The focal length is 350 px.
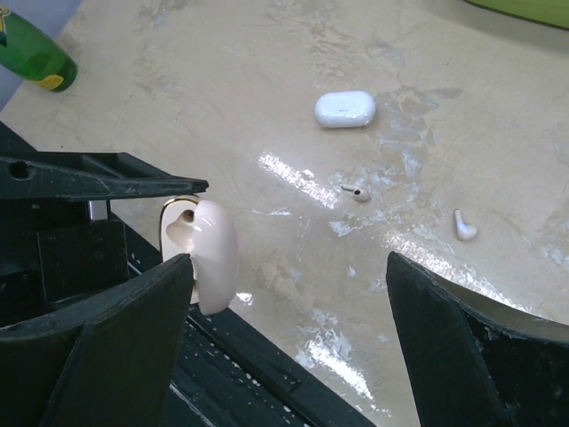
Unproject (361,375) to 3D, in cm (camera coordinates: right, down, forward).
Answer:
(6.8, 15.3, 33.9)

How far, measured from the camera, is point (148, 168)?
19.6 centimetres

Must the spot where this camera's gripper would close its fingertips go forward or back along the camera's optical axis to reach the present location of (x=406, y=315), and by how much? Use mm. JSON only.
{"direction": "back", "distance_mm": 27}

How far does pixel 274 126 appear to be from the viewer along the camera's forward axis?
0.420 metres

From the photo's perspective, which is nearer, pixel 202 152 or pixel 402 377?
pixel 402 377

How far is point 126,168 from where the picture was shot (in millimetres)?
204

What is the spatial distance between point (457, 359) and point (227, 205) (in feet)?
1.151

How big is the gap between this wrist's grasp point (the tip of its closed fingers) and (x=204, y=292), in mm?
47

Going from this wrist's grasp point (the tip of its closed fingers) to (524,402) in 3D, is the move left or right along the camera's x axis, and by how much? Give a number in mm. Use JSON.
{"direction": "right", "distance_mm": 44}

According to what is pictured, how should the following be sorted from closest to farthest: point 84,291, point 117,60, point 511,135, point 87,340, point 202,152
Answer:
point 87,340 → point 84,291 → point 511,135 → point 202,152 → point 117,60

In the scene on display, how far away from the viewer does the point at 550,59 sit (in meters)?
0.359

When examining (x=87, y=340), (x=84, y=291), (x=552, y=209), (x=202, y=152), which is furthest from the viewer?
(x=202, y=152)

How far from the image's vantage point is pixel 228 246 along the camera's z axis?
168mm

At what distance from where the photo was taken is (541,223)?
329 mm

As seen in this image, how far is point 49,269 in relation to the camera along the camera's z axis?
0.187m

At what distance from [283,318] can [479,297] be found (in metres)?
0.294

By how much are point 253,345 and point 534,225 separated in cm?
30.4

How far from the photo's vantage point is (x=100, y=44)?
521 mm

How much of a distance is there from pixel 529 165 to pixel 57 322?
1.310 ft

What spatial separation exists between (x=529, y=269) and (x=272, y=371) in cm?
26.9

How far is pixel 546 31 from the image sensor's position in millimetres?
366

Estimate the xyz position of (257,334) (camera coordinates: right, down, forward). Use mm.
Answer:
(-36, 124, 373)

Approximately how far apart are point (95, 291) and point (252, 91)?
314 millimetres

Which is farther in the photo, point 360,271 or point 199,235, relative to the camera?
point 360,271

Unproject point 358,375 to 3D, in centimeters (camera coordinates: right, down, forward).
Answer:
(6.6, 15.3, 34.0)

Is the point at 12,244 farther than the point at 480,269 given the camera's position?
No

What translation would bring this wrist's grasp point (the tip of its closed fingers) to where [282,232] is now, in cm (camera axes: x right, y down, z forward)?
(-0.9, -0.3, 24.0)
